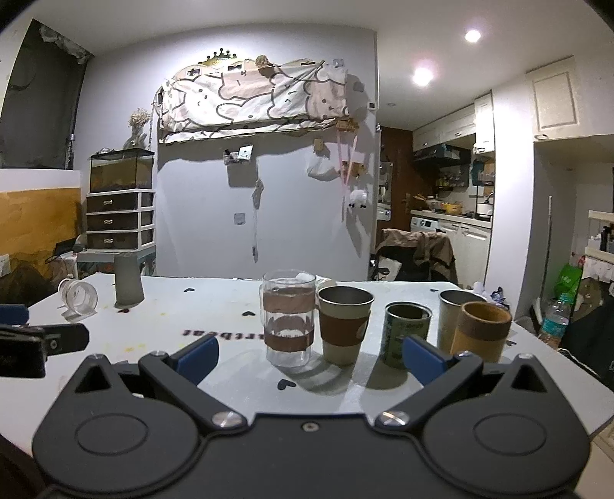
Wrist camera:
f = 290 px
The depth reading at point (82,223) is 1.28 m.
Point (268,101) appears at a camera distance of 1.20 m.
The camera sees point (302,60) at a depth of 1.18 m.
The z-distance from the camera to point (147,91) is 1.15 m.
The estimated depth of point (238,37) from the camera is 1.13 m.
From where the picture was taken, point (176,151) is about 1.25 m away.
